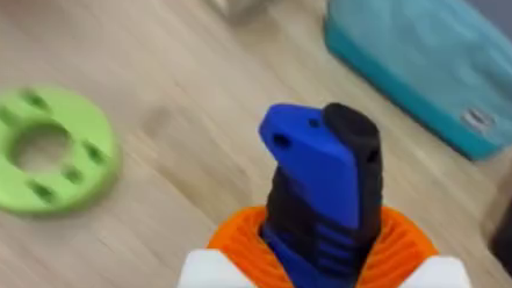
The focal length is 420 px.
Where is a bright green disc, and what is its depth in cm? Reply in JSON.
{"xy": [51, 192], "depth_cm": 26.9}
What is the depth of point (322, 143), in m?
0.153
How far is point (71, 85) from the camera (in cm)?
30.9
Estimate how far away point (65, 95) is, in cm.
28.7
